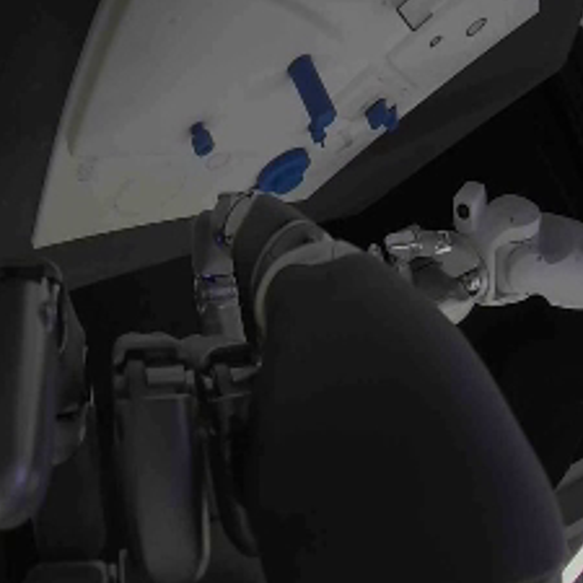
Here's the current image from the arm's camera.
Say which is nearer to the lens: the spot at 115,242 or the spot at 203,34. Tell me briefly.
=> The spot at 203,34 is nearer the lens.
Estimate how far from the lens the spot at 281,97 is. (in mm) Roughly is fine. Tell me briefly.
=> Roughly 229 millimetres from the viewpoint.
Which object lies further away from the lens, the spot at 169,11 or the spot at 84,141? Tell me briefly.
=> That's the spot at 84,141.
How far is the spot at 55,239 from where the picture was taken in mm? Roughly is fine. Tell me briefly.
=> Close to 240 millimetres.
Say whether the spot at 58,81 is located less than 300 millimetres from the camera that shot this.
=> Yes.
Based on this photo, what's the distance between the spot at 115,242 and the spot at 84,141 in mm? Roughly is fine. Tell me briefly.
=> About 176 millimetres, straight-line.
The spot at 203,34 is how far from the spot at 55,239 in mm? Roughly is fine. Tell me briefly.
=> 185 millimetres or so.
